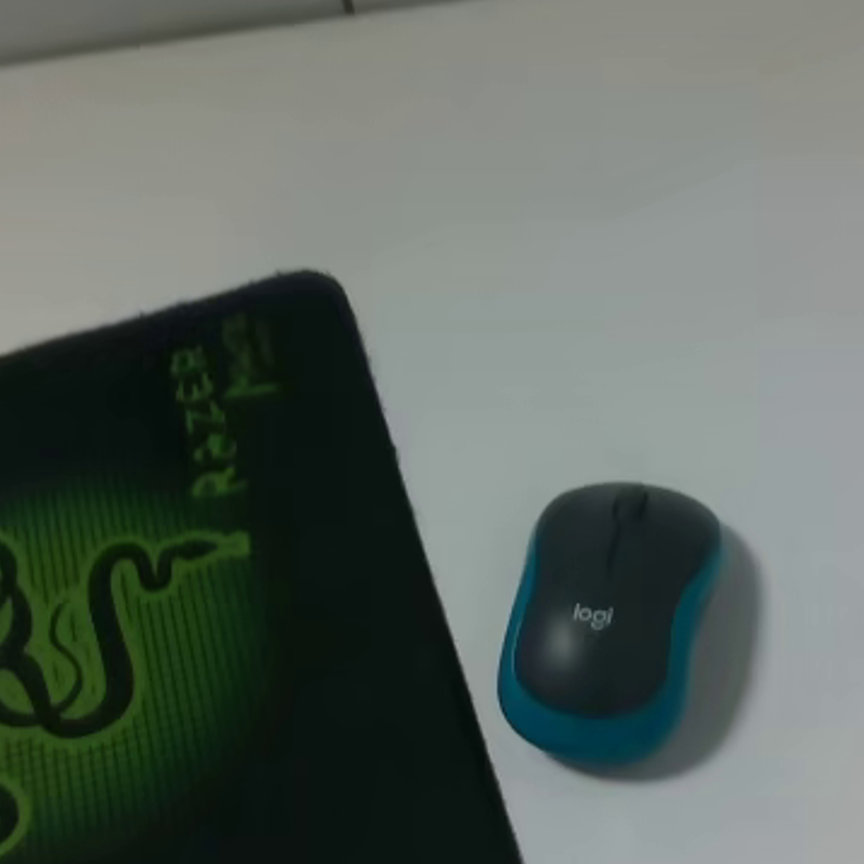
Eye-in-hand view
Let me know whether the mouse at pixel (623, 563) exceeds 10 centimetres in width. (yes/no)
No
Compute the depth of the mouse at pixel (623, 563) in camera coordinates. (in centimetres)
41.2 centimetres, roughly.
